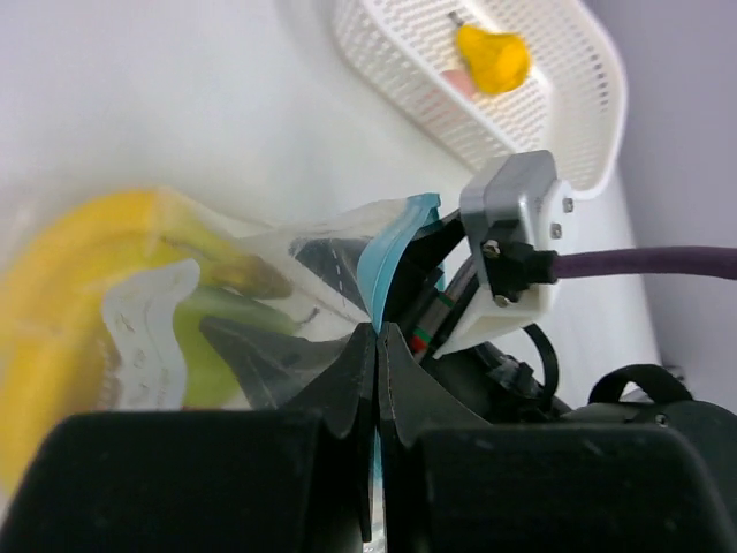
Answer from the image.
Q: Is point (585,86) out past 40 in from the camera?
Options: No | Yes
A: No
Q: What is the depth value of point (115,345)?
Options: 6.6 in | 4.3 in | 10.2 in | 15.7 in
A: 10.2 in
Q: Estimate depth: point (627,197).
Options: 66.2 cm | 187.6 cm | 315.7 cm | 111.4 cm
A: 66.2 cm
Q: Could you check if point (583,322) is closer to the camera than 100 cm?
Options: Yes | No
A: Yes
